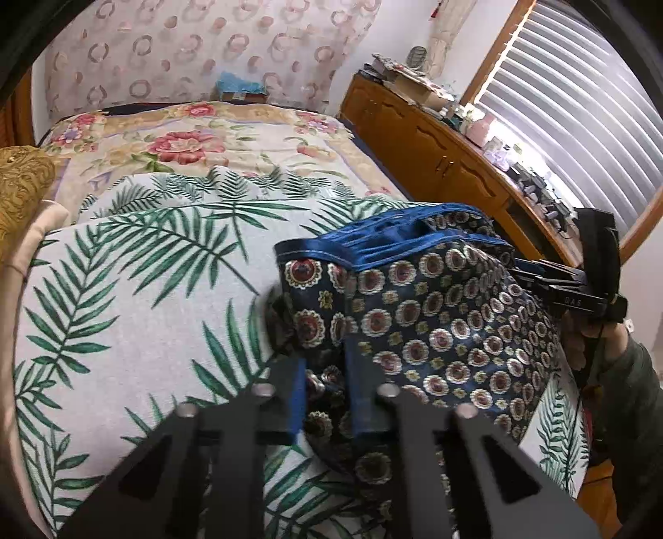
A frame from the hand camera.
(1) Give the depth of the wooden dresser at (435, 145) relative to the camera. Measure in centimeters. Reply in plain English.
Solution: Close to 124.1 centimetres.
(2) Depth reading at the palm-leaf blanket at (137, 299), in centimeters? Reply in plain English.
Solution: Close to 10.8 centimetres.
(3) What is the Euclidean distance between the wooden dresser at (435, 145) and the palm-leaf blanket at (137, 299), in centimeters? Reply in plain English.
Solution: My estimate is 154.2 centimetres.
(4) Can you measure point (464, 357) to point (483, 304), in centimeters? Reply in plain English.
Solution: Close to 4.9 centimetres.
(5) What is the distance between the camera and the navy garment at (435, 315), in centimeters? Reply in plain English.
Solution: 14.7 centimetres.
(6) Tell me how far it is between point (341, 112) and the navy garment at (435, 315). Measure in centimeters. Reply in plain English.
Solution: Straight line: 220.5 centimetres.
